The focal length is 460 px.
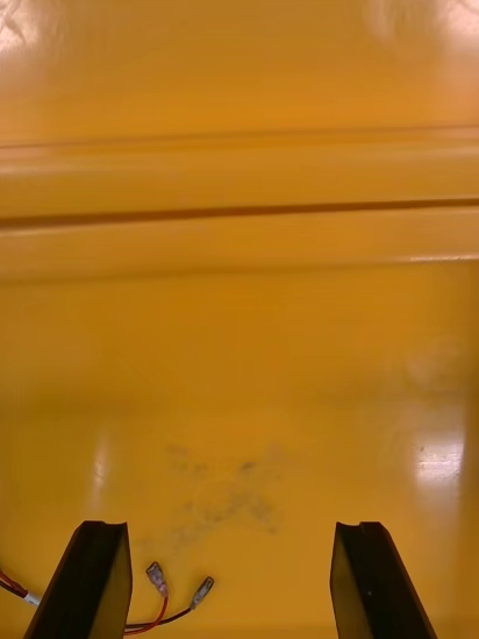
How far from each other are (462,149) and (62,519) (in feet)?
0.787

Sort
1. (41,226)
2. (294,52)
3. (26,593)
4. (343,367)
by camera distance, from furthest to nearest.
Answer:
1. (26,593)
2. (343,367)
3. (294,52)
4. (41,226)

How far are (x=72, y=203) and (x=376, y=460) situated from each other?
18.3 centimetres

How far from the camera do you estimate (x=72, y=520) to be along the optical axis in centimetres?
23.5

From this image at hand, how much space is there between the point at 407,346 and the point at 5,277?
0.162 m

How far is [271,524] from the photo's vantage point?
0.238m

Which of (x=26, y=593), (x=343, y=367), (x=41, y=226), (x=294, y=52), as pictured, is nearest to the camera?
(x=41, y=226)

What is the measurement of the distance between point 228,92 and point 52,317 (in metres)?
0.117

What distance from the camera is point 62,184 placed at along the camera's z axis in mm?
117

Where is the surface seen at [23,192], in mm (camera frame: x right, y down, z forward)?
(-56, -33, 117)

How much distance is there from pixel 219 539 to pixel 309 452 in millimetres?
70

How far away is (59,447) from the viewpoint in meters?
0.220

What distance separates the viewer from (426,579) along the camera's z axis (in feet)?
0.836

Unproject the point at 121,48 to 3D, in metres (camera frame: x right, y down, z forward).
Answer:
(-0.043, -0.098, 0.162)

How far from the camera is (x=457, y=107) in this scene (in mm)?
171

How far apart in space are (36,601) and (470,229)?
0.282 metres

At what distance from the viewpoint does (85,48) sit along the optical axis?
162 millimetres

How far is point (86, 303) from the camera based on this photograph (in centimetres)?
19.6

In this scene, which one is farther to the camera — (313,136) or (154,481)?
(154,481)

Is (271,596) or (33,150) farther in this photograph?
(271,596)

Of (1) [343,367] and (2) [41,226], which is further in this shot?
(1) [343,367]

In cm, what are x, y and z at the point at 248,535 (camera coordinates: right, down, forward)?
(0.5, 11.3, 24.1)

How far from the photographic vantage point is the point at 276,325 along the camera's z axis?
20.1 centimetres
